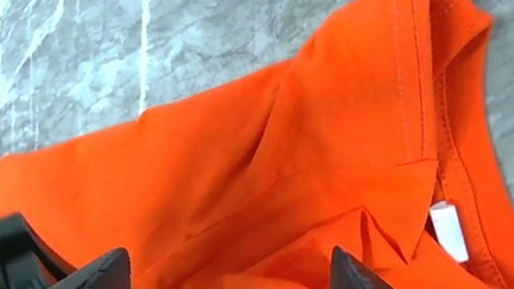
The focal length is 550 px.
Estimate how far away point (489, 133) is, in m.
0.25
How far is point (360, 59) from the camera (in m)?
0.23
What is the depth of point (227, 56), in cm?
28.8
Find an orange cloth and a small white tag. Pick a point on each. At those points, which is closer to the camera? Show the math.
Orange cloth: at (230, 191), depth ≈ 27.4 cm
Small white tag: at (445, 214), depth ≈ 24.0 cm
Depths: 24.0 < 27.4
Answer: small white tag
